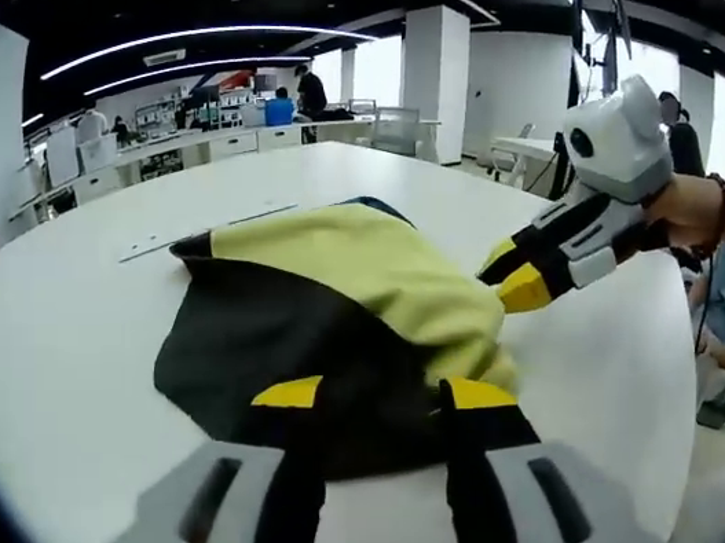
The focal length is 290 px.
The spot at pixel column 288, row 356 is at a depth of 14 cm.
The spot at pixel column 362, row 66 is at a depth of 495 cm.
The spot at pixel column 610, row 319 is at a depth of 20 cm.
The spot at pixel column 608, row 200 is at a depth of 15 cm.
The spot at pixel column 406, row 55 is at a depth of 361 cm.
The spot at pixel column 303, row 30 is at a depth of 410 cm.
